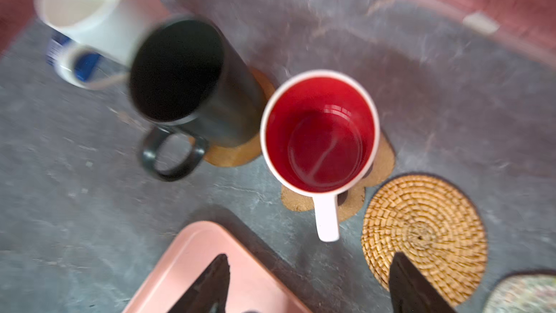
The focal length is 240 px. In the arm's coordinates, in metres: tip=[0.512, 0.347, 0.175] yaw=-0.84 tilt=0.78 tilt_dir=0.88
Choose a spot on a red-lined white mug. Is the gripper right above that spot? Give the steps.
Red-lined white mug: at (320, 131)
Spot straight below the gripper: (320, 243)
Error right in the picture: about -0.001 m
Error up in the picture: about 0.093 m
Picture right, in the arm's axes = (cos(yaw), sin(yaw)) = (cos(-0.84), sin(-0.84)) = (0.667, -0.745)
Picture up, in the arm's axes = (-sin(yaw), cos(yaw)) = (0.745, 0.667)
Move = error right * picture right + error up * picture up = -0.001 * (0.667, -0.745) + 0.093 * (0.745, 0.667) = (0.069, 0.063) m
New position = tip + move = (0.512, 0.347) + (0.069, 0.063) = (0.581, 0.410) m
Length of the move = sqrt(0.069^2 + 0.063^2) = 0.093 m
Lined up (within 0.02 m)? 0.093 >= 0.02, so no
